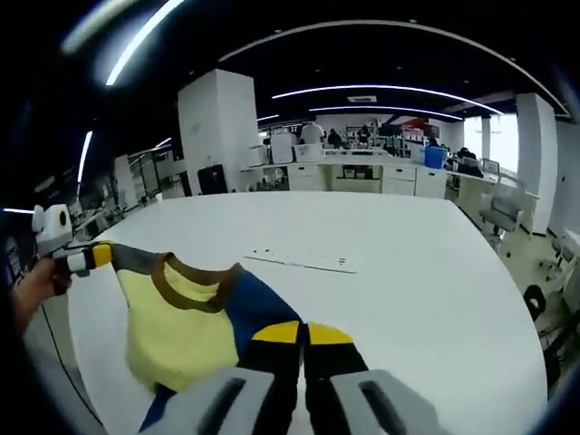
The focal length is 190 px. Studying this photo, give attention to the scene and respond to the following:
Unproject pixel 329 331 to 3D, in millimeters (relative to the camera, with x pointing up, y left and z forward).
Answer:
(-54, -17, 93)

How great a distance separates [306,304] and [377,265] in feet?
0.594

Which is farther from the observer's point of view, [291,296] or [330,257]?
[330,257]

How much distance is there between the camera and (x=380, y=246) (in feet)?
1.499

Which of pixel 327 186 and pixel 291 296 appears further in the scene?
pixel 327 186

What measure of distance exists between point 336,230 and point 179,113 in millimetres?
3488

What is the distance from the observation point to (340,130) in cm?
514.3

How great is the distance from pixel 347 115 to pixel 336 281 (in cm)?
602.6

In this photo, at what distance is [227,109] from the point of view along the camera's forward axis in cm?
226.9

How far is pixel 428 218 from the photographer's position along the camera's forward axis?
55.8cm

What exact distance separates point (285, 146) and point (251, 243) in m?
2.004

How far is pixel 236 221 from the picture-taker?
70.4 centimetres

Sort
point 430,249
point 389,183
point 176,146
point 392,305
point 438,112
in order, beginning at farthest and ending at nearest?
point 438,112, point 176,146, point 389,183, point 430,249, point 392,305

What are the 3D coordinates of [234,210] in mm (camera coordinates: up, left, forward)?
(98, 289, 821)

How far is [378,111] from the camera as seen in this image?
4.562 meters

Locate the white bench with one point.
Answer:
(435, 272)

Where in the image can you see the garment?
(177,313)

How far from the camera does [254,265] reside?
44.6 cm

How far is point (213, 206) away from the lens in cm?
93.5
